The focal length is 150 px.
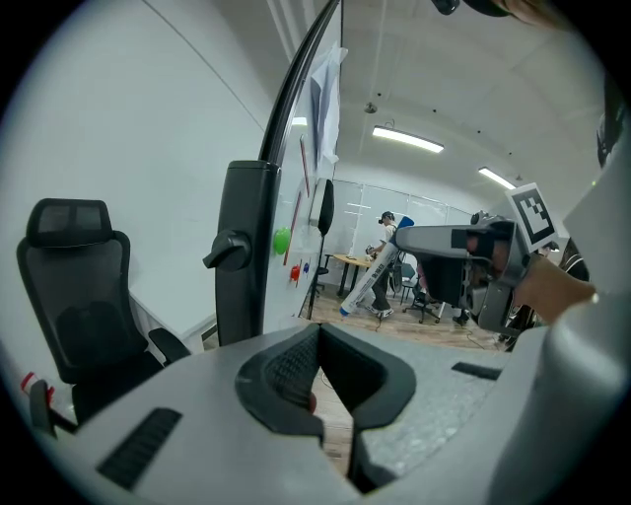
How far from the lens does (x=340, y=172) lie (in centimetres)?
316.3

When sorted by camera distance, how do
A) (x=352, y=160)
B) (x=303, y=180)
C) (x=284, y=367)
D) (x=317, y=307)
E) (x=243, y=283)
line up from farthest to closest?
(x=352, y=160) > (x=317, y=307) > (x=303, y=180) > (x=243, y=283) > (x=284, y=367)

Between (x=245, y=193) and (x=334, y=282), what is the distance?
10.306 ft

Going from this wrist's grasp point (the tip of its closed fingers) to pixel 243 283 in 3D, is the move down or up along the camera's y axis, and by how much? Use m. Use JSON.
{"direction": "up", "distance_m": 0.032}

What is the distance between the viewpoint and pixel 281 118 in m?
0.096

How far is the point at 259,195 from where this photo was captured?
8.3cm

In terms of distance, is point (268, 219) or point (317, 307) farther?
point (317, 307)

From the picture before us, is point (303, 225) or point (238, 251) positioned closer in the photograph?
point (238, 251)

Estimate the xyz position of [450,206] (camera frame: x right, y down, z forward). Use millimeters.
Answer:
(3268, -1087, 2856)

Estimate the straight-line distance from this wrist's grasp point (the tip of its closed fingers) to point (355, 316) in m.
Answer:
2.500

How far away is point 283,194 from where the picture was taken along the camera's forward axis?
0.141 metres

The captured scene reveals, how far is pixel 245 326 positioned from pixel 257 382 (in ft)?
0.198

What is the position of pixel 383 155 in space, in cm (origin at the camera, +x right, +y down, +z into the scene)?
(153.7, -222.3, 294.9)

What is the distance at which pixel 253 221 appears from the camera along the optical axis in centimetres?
8.5

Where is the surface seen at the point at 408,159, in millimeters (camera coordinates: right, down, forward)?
(2170, -2170, 2869)

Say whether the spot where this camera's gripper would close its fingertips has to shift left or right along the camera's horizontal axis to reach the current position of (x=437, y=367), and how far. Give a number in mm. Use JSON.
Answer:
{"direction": "right", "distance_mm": 43}

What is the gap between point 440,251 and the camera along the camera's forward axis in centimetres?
12.5

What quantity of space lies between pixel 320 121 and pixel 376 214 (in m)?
3.297

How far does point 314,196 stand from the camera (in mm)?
337

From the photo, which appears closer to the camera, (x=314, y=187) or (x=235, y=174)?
(x=235, y=174)

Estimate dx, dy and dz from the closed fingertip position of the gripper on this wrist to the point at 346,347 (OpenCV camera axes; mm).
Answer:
(8, 0, -37)

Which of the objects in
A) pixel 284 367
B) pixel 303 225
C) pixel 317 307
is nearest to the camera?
pixel 284 367

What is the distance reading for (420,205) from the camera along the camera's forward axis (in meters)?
2.988

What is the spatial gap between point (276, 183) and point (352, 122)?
12.693ft

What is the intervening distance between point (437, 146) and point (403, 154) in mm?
1242

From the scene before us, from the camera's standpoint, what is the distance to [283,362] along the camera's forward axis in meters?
0.063

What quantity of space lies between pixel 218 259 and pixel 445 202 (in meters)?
4.390
